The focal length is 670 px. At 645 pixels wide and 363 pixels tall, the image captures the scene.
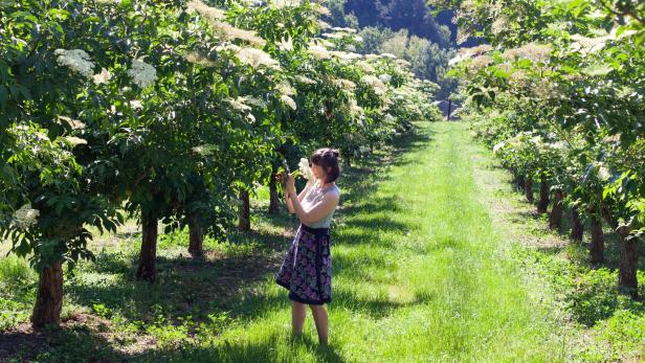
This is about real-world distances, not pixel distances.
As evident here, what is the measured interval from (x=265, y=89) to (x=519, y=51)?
241 cm

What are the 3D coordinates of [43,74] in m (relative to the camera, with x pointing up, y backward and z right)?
(0.65, -4.06, -1.69)

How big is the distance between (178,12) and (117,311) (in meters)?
3.38

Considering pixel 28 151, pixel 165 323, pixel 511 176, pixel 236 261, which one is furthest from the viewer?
pixel 511 176

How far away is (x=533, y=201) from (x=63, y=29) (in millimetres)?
16956

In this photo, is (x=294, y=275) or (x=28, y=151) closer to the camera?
(x=28, y=151)

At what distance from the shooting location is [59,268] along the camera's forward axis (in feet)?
22.4

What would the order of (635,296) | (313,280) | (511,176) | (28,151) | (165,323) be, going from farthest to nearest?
(511,176) → (635,296) → (165,323) → (313,280) → (28,151)

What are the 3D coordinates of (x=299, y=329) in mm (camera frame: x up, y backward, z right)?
(-1384, -6289, -211)

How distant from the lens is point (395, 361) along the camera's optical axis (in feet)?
19.6

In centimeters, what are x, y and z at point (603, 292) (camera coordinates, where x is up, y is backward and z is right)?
(-150, -909, 381)

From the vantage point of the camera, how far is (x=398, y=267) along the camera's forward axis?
10031 mm

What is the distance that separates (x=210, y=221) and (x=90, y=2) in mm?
3690

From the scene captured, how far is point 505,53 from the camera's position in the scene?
16.0ft

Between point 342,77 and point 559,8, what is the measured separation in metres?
8.28

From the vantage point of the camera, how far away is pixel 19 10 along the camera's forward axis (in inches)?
165

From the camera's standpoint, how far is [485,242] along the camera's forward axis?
12.3 metres

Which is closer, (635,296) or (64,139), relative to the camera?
(64,139)

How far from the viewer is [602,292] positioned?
912cm

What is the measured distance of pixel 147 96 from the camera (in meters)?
6.11

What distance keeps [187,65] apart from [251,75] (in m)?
0.87

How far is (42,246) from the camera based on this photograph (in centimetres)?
564
